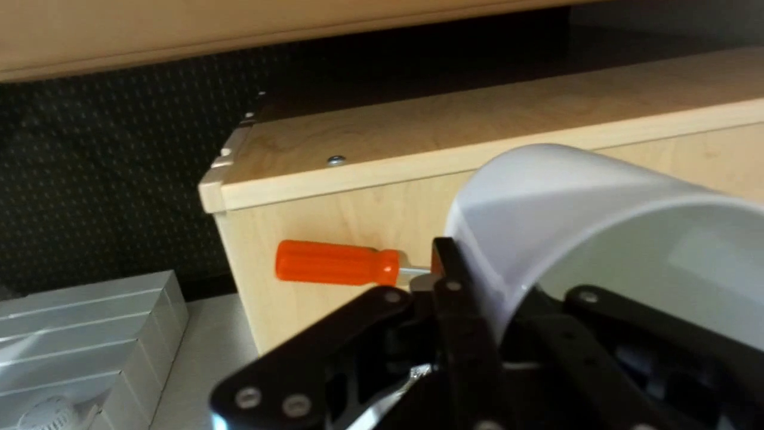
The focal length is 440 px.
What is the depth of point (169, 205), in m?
1.08
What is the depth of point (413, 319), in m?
0.12
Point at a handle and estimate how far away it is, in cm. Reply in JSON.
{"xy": [311, 261], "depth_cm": 29.9}
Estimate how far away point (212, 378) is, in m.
0.82
